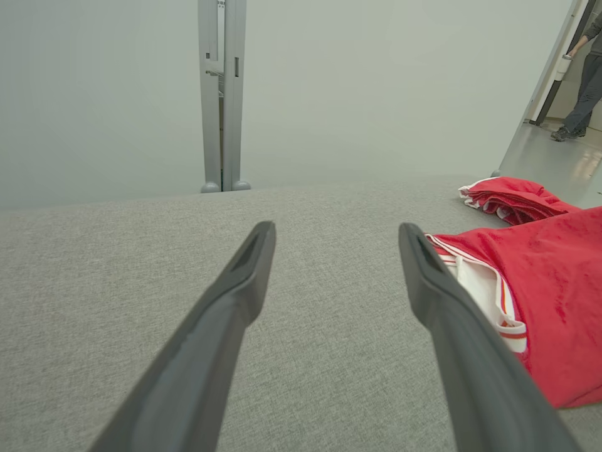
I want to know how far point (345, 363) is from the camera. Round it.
Approx. 21 centimeters.

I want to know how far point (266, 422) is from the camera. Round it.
Approx. 18 centimeters.

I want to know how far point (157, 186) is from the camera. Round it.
Approx. 67 centimeters.

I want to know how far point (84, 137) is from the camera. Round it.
Approx. 57 centimeters.

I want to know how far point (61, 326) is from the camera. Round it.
Approx. 21 centimeters.

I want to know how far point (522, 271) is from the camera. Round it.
Approx. 28 centimeters.

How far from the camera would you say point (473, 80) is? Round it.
Approx. 83 centimeters.

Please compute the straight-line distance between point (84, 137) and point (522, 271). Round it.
Approx. 70 centimeters.

